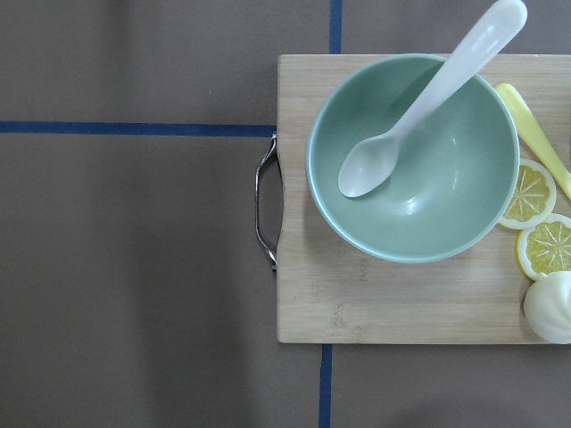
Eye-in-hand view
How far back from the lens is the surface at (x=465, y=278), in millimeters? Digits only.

342

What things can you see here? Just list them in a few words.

bowl, white spoon, wooden board with metal handle, lemon slices, yellow utensil handle, white rounded object

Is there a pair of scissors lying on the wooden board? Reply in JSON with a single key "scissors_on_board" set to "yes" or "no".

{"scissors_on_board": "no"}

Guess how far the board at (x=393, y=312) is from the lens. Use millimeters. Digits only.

344

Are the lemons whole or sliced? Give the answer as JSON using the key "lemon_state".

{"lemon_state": "sliced"}

